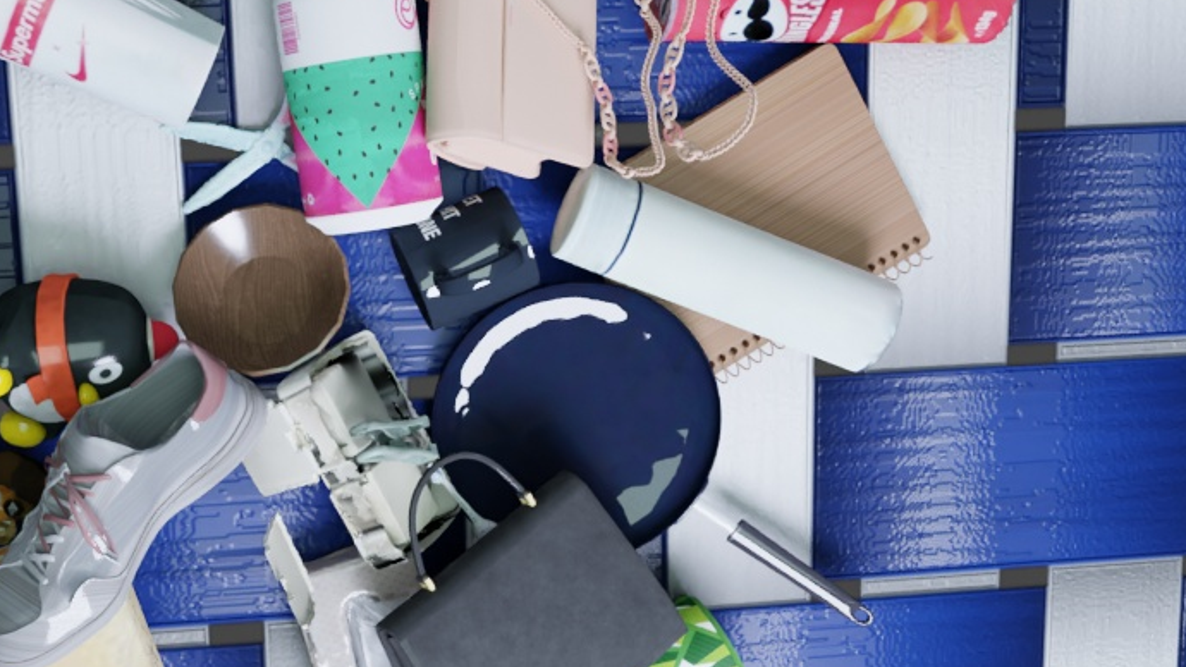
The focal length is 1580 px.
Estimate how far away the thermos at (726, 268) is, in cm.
104.2
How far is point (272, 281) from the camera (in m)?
1.020
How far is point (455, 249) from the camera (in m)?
0.987
